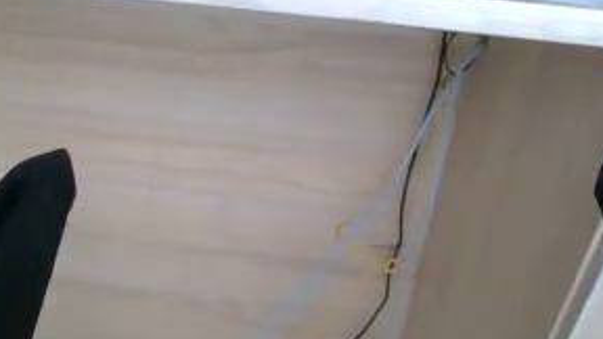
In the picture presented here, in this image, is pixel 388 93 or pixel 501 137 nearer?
pixel 501 137

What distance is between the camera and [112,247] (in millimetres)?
1070

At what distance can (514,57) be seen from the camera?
0.636 meters

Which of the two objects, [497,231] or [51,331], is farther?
[51,331]

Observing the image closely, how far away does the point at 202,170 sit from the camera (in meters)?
0.969

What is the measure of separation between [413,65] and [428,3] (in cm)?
51.6

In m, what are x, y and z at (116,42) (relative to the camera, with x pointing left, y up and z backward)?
(0.237, 0.163, -0.868)

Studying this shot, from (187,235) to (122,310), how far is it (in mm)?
223

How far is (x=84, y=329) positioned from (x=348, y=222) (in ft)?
1.769

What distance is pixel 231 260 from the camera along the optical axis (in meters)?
1.058

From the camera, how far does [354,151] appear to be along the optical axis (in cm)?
92.7

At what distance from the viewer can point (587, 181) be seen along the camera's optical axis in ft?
1.488

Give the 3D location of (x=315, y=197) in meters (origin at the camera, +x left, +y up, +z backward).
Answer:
(-0.022, -0.041, -0.975)

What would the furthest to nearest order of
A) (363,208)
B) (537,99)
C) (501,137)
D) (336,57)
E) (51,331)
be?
(51,331) > (363,208) > (336,57) > (501,137) > (537,99)

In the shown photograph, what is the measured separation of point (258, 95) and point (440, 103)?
0.773 ft

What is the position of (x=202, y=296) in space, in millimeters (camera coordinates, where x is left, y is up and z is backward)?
(163, -211, -1108)

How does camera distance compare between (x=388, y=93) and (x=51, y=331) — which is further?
(x=51, y=331)

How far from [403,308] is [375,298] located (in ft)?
0.150

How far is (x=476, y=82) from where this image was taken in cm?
75.7

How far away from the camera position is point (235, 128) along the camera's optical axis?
0.924 m

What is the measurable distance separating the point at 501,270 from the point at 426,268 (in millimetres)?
317

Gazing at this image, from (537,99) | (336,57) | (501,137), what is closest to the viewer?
(537,99)

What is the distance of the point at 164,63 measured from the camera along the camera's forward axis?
0.879m
